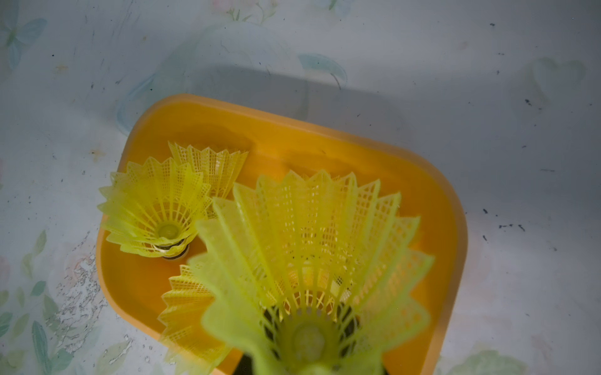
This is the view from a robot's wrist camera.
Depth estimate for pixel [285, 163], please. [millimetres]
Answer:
208 mm.
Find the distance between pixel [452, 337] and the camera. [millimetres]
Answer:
169 mm.
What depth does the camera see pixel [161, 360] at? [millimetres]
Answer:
227 mm.
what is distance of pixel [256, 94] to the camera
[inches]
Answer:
9.0 in.
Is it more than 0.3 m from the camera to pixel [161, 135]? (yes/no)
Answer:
No.
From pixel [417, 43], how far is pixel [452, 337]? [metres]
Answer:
0.240 m.
